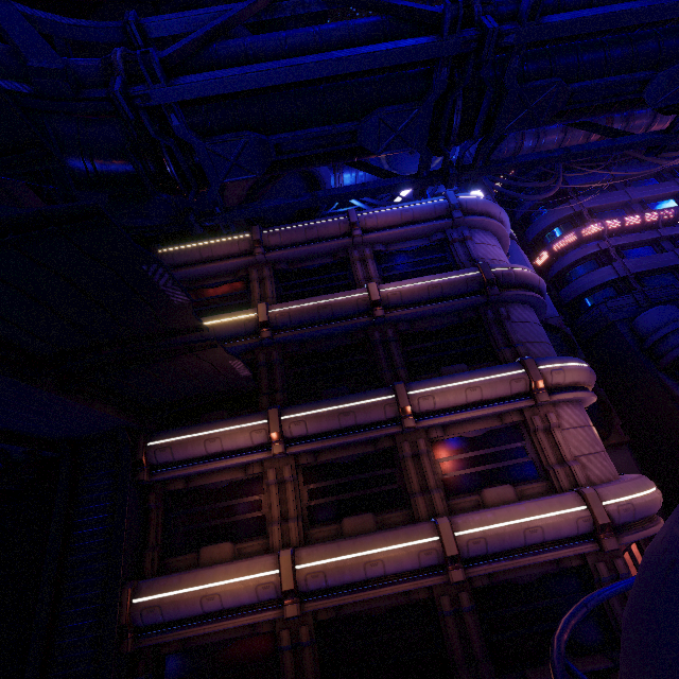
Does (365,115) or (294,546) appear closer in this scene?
(365,115)

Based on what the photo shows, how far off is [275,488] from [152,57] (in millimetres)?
11997

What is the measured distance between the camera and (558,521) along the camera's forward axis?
10.6m

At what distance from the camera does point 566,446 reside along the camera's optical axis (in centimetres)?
1234

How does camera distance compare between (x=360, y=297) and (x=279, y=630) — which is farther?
(x=360, y=297)

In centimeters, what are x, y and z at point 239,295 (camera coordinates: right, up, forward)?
(-492, 216, 1666)

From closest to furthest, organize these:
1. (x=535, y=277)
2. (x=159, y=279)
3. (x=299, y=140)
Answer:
(x=299, y=140) < (x=159, y=279) < (x=535, y=277)

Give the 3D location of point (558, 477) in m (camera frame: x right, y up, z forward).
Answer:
(7.59, -4.79, 11.76)

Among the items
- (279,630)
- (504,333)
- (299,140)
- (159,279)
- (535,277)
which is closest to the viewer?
(299,140)

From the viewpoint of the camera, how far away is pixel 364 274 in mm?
16359

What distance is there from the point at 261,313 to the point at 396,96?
400 inches

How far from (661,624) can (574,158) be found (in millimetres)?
7380

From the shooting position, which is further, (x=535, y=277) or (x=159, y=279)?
(x=535, y=277)

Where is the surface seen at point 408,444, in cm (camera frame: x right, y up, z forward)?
(257, -386, 1255)

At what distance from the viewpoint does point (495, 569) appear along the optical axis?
10.4 m

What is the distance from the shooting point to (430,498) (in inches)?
465

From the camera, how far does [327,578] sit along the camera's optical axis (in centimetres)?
1035

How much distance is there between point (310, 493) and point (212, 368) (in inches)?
233

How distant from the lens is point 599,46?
19.2ft

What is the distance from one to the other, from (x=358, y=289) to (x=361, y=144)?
9.36m

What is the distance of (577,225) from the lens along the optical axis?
3167 centimetres

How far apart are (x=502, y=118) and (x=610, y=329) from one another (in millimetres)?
22070

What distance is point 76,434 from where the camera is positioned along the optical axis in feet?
38.5
